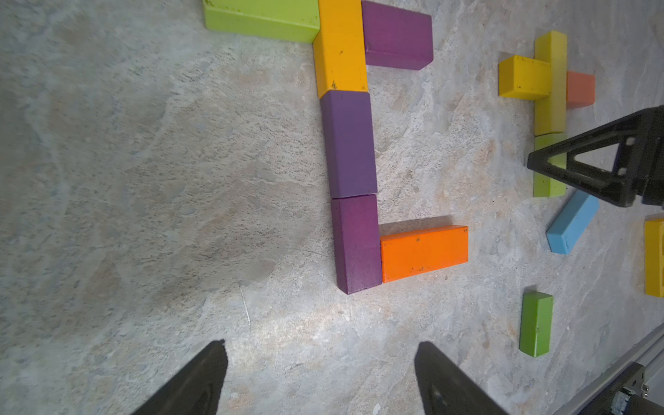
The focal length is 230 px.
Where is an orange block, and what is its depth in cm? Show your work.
Position in the image: (416, 252)
Endpoints: (420, 230), (428, 271)
Apparent size = sqrt((428 - 420)^2 + (271 - 230)^2) = 42 px
Real size: about 3.0 cm
Depth = focal length * real size / apparent size = 230 * 3.0 / 42 = 16.4 cm
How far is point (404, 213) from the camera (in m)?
0.18
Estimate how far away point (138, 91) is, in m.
0.11
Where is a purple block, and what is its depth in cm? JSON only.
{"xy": [397, 29], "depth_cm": 15.1}
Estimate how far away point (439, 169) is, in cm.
19.1
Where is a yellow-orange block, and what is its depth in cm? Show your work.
Position in the image: (340, 59)
Endpoints: (314, 49), (363, 45)
Apparent size = sqrt((363 - 314)^2 + (49 - 45)^2) = 49 px
Real size: about 3.0 cm
Depth = focal length * real size / apparent size = 230 * 3.0 / 49 = 14.1 cm
